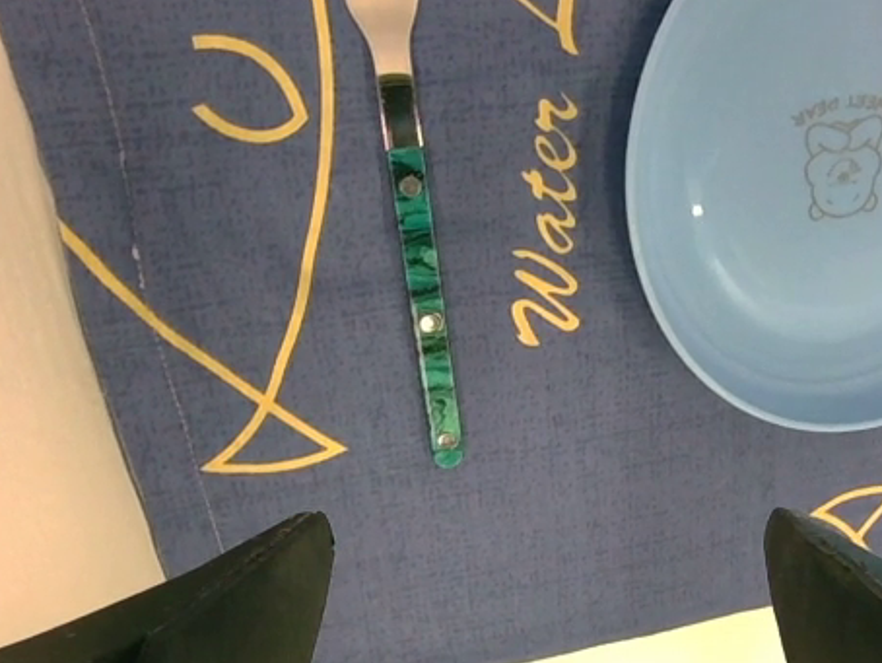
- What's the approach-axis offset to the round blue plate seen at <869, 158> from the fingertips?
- 18.5cm
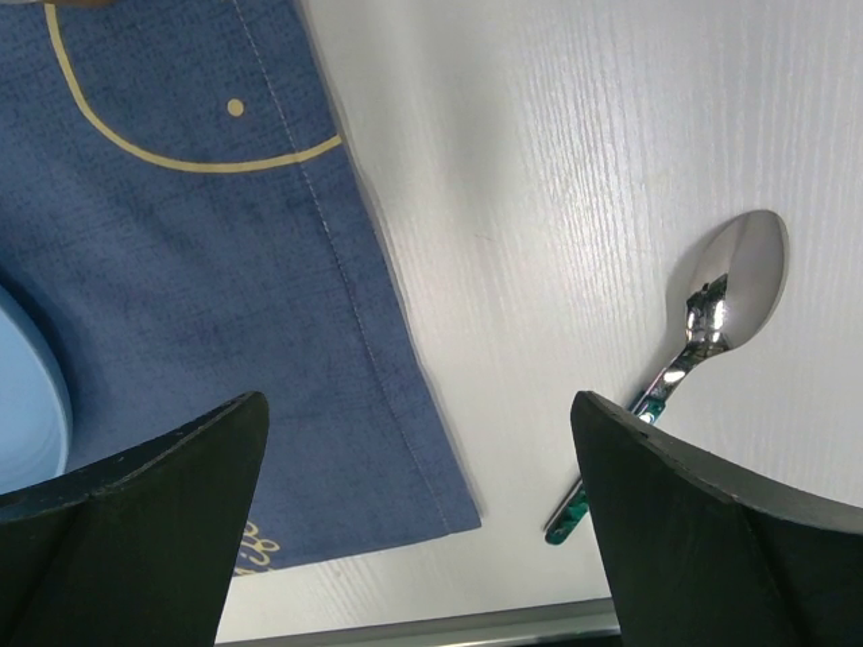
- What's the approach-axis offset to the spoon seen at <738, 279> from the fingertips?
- 8.5cm
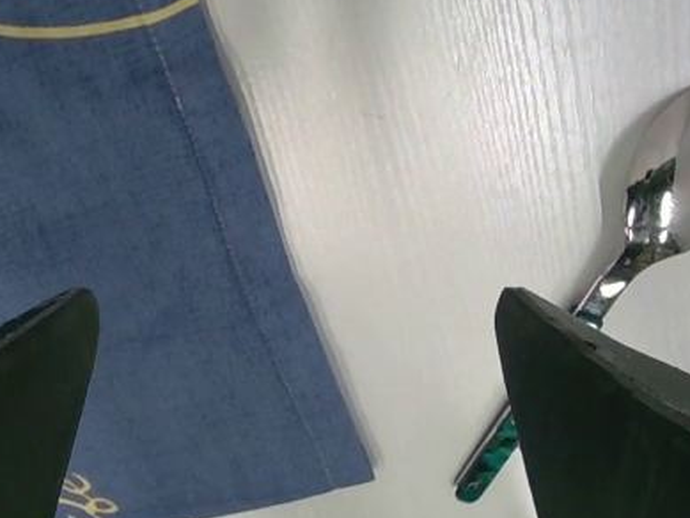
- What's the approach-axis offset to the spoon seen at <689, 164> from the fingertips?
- 9.0cm
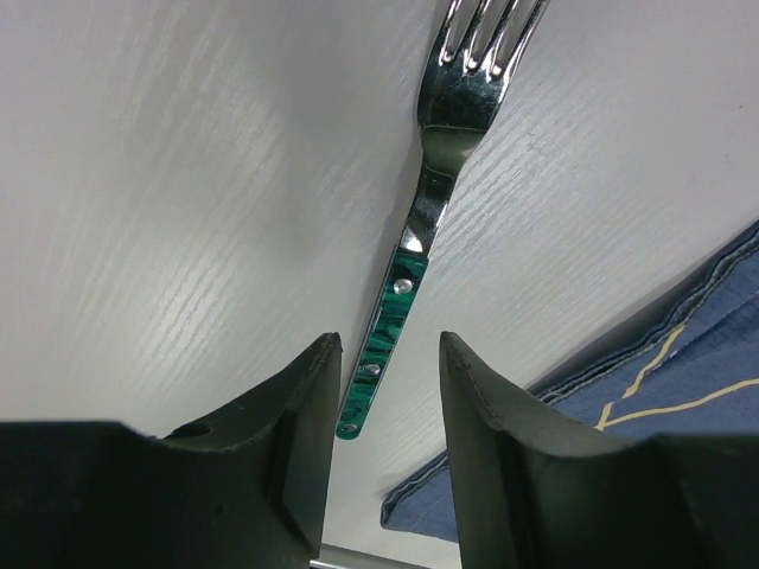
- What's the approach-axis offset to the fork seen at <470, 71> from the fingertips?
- 4.3cm
